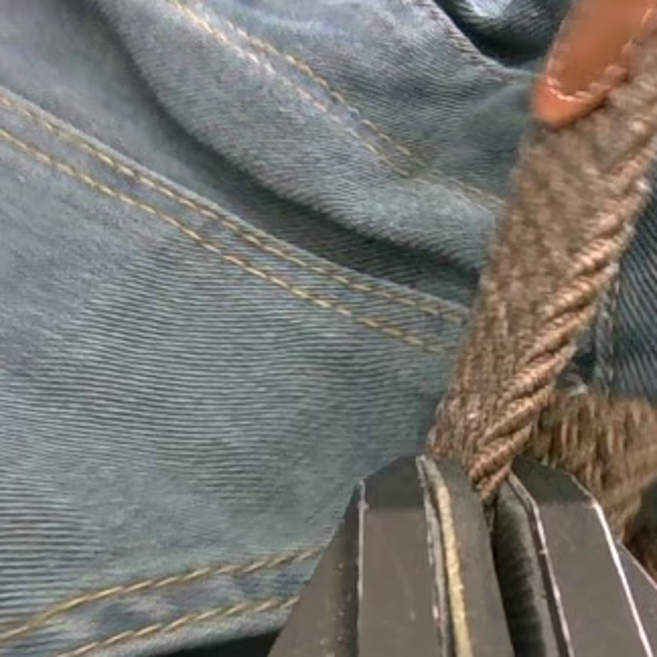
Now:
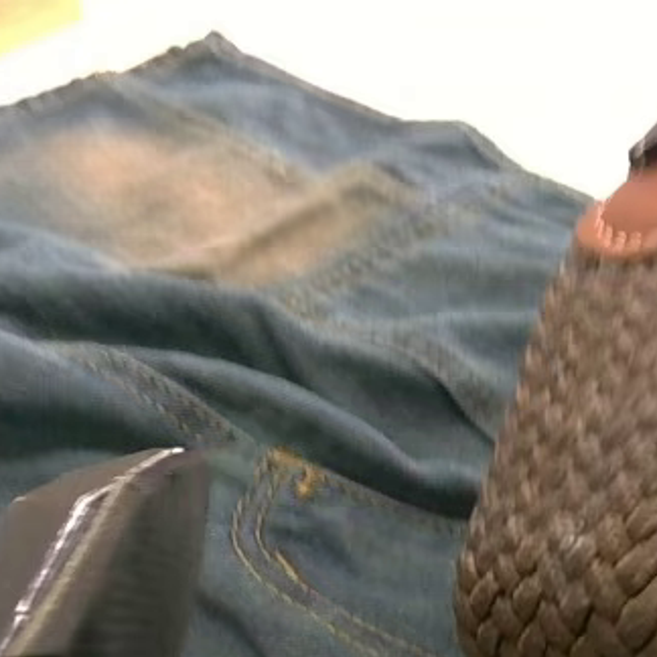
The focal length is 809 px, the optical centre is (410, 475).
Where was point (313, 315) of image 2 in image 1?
out of view
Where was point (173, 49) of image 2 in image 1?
out of view
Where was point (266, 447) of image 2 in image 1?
out of view
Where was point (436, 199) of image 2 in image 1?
out of view
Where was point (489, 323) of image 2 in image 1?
out of view
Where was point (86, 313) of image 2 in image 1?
out of view
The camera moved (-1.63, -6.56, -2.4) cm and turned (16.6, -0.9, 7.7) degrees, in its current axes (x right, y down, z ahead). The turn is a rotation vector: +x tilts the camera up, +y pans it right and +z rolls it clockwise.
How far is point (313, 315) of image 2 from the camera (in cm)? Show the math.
In image 1: out of view, so can't triangulate
Depth by eye ≈ 29.5 cm
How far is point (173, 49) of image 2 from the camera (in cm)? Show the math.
In image 1: out of view, so can't triangulate
Depth by eye ≈ 47.0 cm
